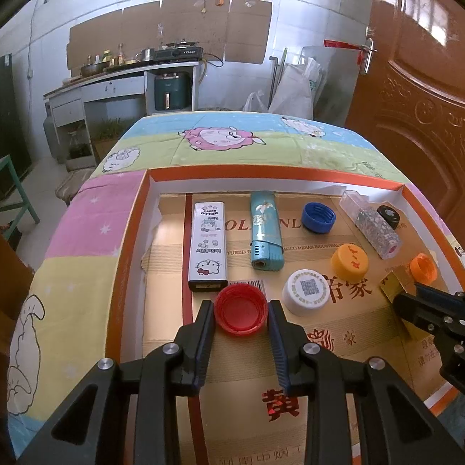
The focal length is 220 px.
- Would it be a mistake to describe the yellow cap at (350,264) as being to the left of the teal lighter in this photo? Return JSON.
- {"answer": "yes"}
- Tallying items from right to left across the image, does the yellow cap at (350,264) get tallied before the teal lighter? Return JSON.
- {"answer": "yes"}
